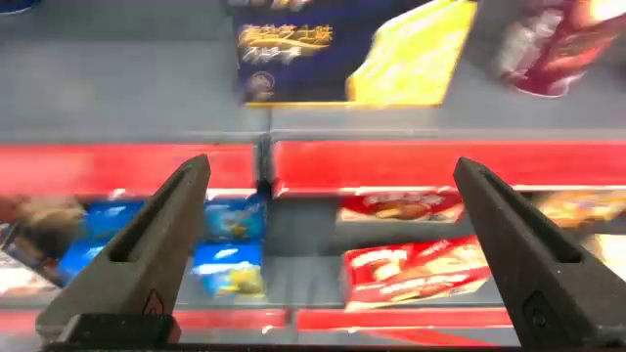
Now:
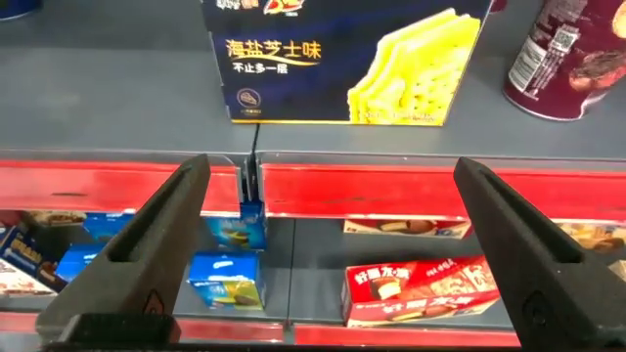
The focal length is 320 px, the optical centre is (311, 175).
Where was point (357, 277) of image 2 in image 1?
[357, 259]
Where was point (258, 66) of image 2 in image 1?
[274, 49]
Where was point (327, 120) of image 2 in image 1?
[333, 101]
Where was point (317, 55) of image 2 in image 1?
[329, 37]
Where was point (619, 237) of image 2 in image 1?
[599, 214]
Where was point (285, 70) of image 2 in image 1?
[298, 53]
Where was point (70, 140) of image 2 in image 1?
[89, 125]
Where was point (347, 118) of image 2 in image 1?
[353, 99]
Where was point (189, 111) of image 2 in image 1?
[202, 97]
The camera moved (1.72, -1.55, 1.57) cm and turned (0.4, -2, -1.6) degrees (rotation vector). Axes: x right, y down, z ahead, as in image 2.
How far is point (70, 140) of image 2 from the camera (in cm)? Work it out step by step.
In image 1: (89, 125)
Lens distortion: small
With the camera's turn undone = (89, 125) rotated by (-0.4, 2, 1.6) degrees = (107, 123)
Shift in x = 107 - 70 = 37 px
Pixels from centre = 107 - 311 = -204 px
Depth = (focal length * move right - pixels from centre * move ahead) / shift = (320 * 1.72 - (-204) * 1.57) / 37 = (550.4 - (-320.28)) / 37 = 870.68 / 37 = 23.5 cm
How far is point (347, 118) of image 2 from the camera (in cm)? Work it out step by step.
In image 1: (353, 99)
Lens distortion: small
With the camera's turn undone = (353, 99) rotated by (-0.4, 2, 1.6) degrees = (366, 102)
Shift in x = 366 - 347 = 19 px
Pixels from centre = 366 - 311 = 55 px
Depth = (focal length * move right - pixels from centre * move ahead) / shift = (320 * 1.72 - 55 * 1.57) / 19 = (550.4 - 86.35) / 19 = 464.05 / 19 = 24.4 cm
